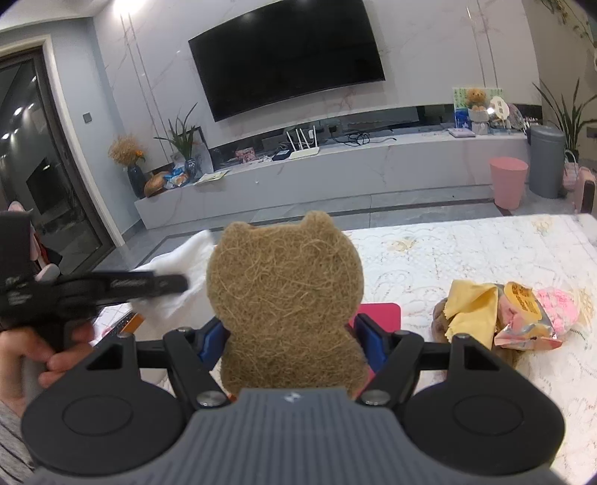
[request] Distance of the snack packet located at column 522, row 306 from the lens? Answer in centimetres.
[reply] Approximately 21.8 centimetres.
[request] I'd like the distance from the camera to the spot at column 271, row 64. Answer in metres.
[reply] Roughly 1.475 metres from the viewpoint.
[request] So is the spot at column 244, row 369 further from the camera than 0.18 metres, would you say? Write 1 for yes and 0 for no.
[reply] 0
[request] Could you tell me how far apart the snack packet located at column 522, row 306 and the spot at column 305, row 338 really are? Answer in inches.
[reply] Around 10.4 inches, point to point.
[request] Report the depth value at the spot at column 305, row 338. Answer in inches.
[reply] Close to 4.0 inches.
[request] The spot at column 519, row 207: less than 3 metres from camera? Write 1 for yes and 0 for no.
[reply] 1
